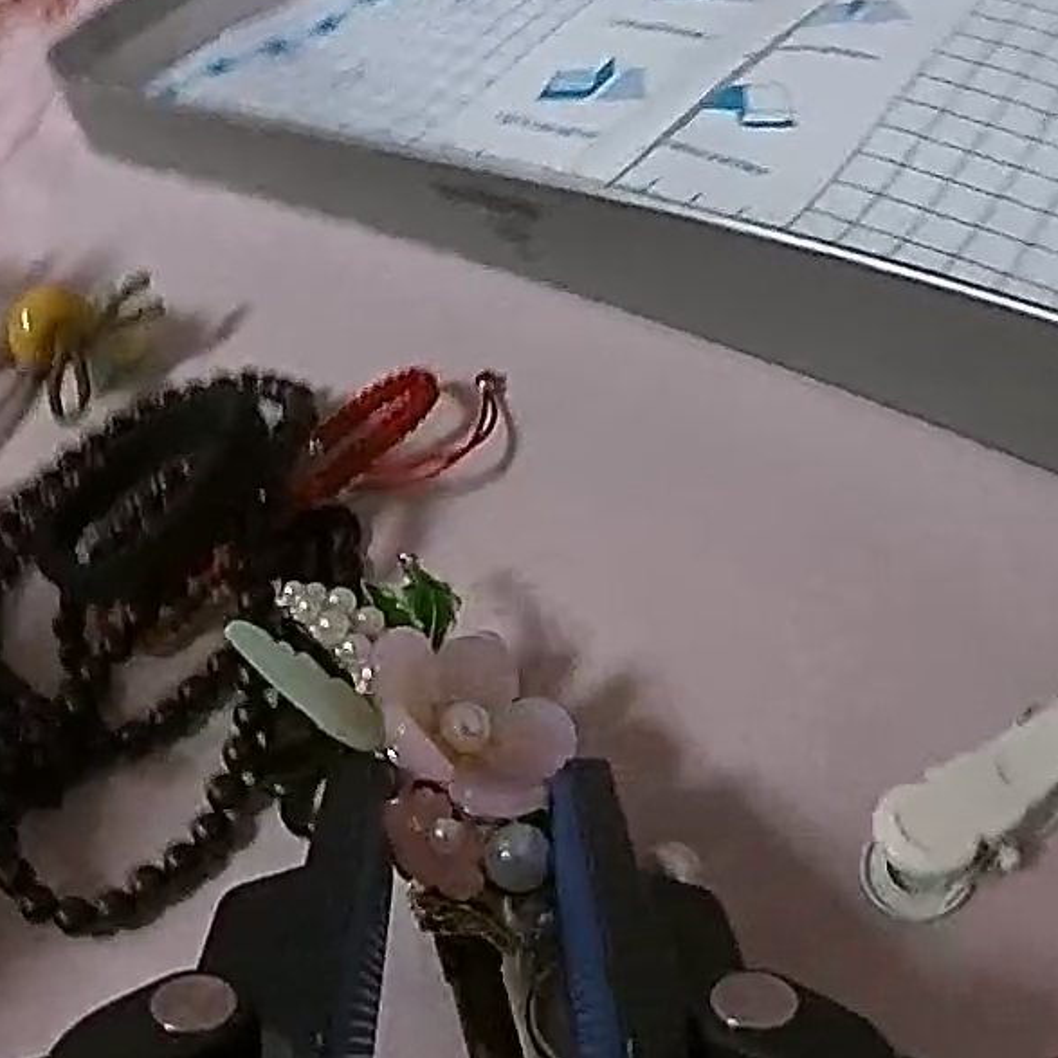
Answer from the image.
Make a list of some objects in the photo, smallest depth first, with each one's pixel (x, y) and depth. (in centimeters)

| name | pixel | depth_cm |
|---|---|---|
| red string bracelet | [393, 471] | 17.9 |
| red string bracelet | [357, 437] | 17.9 |
| yellow bead hair tie | [60, 336] | 20.9 |

